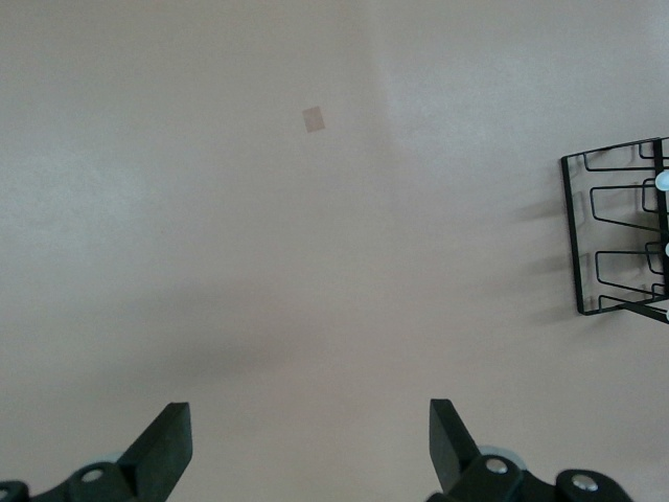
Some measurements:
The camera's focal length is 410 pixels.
- Estimate how far from the lens point [338, 277] is. Measure in cm.
- 56.0 cm
- What is the distance between the camera and point [16, 384], in cm?
- 56.6 cm
- Given 20 cm, is point [351, 276] nearer the camera than that? (Y/N)
- N
- Are the camera and point [585, 72] separated by more than 100 cm? (Y/N)
- N
- Depth to point [382, 116], please. Measure in cm.
- 53.2 cm
- How far from point [360, 95] is point [338, 277], in cm?
- 24.3 cm
- How far apart, point to point, are point [351, 276] and point [382, 116], in cm?
- 21.7 cm
- how far point [585, 72] from point [436, 56]
Measure in cm.
- 20.1 cm
